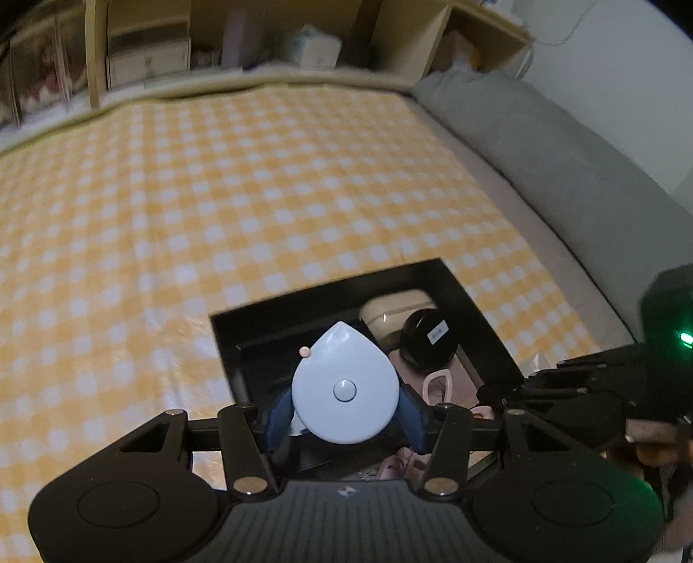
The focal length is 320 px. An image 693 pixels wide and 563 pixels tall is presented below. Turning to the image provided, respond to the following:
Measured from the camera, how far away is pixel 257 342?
223 millimetres

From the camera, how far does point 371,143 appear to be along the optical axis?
17.84 inches

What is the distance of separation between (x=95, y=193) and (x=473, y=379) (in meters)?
0.460

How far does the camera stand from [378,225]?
0.360m

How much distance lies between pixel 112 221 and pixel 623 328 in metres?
0.754

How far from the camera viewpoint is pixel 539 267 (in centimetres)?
41.0

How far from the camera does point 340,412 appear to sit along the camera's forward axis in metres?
0.137

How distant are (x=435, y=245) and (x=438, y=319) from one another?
0.156 metres

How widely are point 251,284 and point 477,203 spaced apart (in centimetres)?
36.1

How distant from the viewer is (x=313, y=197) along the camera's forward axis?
359 millimetres

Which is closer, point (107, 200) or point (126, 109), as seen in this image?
point (107, 200)

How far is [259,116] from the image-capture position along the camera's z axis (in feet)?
1.372

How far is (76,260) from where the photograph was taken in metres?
0.240

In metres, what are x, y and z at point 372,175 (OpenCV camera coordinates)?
(0.035, -0.191, 0.407)

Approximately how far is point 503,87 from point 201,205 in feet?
2.232

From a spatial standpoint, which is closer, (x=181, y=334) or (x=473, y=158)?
(x=181, y=334)

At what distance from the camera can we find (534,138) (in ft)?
1.510

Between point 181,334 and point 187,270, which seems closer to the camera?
point 181,334

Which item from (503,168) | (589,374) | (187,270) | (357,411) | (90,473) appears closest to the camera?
(90,473)

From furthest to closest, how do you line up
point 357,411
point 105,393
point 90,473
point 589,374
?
point 105,393 > point 589,374 > point 357,411 > point 90,473

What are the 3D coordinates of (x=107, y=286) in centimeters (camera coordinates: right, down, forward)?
(-22.4, -2.8, 24.2)

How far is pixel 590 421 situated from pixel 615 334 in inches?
16.39

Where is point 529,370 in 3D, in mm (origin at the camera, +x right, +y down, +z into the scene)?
(188, 55, 291)
